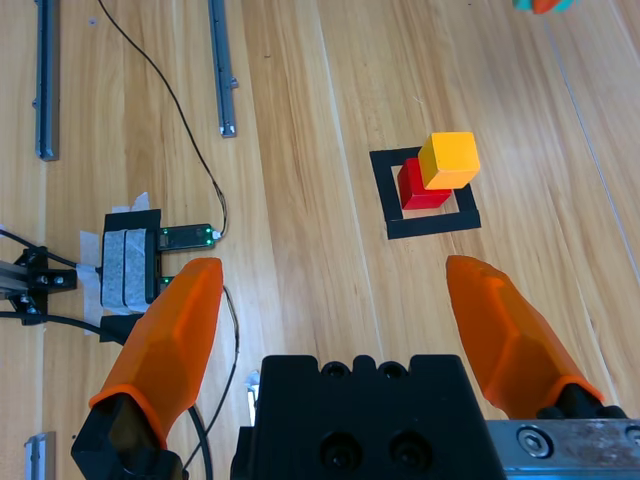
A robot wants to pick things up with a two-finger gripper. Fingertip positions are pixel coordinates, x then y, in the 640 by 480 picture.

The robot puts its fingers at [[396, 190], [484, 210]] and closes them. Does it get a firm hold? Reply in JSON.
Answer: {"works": false, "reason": "slips"}

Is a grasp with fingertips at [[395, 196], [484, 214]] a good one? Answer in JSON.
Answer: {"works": false, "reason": "misses"}

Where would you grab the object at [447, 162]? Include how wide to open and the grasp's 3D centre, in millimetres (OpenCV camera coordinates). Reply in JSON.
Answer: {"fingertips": [[437, 127], [441, 211]], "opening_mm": 88, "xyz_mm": [114, -77, 374]}

